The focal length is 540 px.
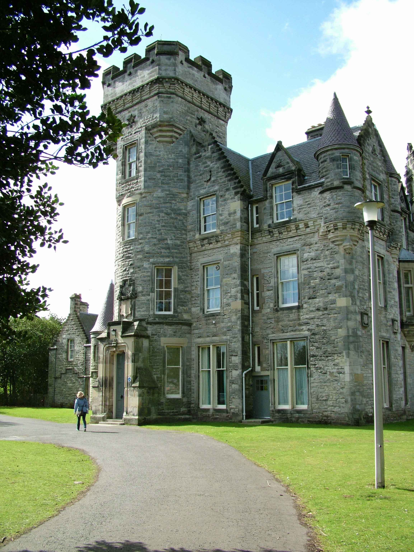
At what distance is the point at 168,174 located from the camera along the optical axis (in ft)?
92.4

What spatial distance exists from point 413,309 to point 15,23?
2449cm

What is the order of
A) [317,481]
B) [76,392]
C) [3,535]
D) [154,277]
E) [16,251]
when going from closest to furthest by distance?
[3,535] < [16,251] < [317,481] < [154,277] < [76,392]

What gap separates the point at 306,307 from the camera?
23.5 meters

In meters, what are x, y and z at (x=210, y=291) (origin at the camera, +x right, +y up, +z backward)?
(0.15, -0.77, -26.83)

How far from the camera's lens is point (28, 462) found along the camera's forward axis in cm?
1270

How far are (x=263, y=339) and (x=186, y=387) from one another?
4.68m

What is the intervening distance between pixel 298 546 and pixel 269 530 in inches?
26.7

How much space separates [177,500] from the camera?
8.76 meters

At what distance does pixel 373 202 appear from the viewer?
10.2 metres

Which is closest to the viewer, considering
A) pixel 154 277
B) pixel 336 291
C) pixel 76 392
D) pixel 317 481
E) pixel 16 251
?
pixel 16 251

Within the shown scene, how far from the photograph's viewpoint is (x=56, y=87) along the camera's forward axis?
7281 mm

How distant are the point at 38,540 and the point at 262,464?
22.7ft

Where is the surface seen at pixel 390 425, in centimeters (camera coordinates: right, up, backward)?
(758, -617, -2247)

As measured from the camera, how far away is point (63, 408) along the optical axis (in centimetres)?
4241

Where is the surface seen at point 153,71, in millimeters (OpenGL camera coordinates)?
(-2779, 10669, -28438)

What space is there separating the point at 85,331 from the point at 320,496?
3757 cm

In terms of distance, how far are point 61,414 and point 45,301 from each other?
26966 millimetres

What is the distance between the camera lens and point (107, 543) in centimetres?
650

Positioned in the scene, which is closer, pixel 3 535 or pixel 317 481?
pixel 3 535

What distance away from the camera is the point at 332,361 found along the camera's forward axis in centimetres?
2223

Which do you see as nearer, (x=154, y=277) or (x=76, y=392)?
(x=154, y=277)
